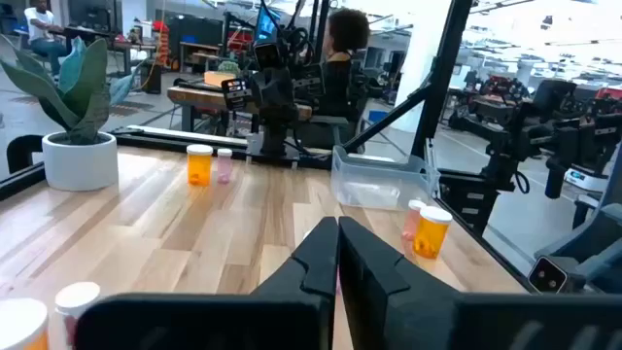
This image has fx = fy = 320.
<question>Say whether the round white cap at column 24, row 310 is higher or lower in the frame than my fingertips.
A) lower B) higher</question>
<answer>A</answer>
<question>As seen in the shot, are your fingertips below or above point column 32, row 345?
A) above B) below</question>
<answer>A</answer>
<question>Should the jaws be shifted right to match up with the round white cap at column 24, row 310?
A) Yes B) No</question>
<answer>B</answer>
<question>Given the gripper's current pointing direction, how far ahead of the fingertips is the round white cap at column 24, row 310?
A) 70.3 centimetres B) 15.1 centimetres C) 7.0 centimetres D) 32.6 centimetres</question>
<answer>C</answer>
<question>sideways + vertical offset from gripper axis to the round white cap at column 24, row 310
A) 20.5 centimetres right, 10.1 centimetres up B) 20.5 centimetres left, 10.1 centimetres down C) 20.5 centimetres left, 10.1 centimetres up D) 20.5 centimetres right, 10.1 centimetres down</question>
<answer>B</answer>
